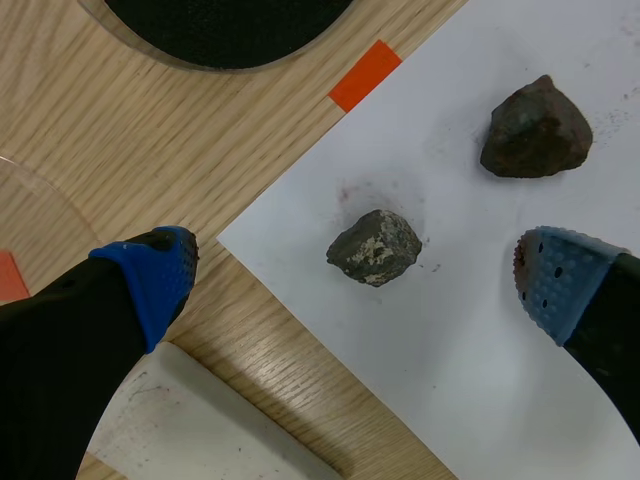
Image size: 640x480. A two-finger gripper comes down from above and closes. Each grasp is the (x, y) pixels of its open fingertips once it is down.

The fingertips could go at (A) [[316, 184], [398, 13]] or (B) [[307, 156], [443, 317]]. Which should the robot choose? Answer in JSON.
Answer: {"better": "B", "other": "misses"}

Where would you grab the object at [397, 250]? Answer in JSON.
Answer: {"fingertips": [[295, 253], [458, 236]]}

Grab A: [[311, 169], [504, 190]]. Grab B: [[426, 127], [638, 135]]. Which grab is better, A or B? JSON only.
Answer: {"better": "B", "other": "slips"}

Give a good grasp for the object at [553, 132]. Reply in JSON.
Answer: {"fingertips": [[497, 215], [569, 28]]}

